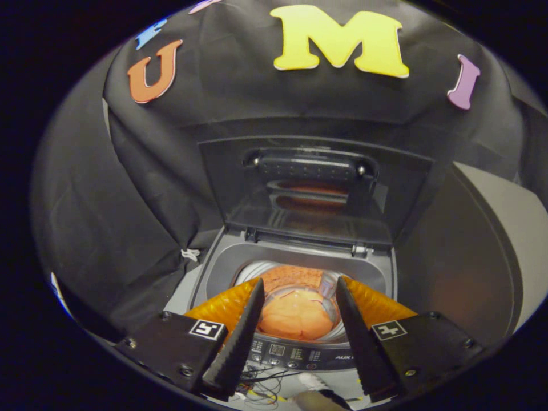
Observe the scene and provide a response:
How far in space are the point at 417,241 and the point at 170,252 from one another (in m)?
1.24

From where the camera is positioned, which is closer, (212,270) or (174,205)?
(212,270)

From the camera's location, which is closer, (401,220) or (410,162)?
(410,162)

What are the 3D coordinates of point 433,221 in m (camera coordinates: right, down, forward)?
(0.234, 0.028, 0.195)

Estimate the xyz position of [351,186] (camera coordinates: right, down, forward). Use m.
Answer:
(0.102, -0.029, 0.226)

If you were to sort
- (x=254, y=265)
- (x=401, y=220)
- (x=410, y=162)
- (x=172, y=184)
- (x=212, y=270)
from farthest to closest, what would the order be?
(x=172, y=184)
(x=254, y=265)
(x=212, y=270)
(x=401, y=220)
(x=410, y=162)

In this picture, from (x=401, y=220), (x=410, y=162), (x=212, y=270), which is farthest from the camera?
(x=212, y=270)

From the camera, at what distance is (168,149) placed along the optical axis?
1.984 ft

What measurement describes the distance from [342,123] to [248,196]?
36.4cm

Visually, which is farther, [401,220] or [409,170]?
[401,220]

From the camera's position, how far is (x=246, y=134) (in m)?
0.52

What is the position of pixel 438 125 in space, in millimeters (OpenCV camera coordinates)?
(493, -297, 338)

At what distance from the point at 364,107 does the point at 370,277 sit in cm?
47.7

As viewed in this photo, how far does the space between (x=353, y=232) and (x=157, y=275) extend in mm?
1195

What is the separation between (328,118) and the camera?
436 mm

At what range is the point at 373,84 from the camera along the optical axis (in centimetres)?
32.6

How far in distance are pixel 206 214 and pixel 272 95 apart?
747 mm

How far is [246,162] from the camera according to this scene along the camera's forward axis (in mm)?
249

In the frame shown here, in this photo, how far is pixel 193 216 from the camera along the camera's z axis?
0.95 meters

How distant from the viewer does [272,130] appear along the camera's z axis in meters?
0.50

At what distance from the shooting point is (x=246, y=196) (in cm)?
28.7

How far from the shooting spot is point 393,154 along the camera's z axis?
18.1cm

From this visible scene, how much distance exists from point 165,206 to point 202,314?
89.8 centimetres
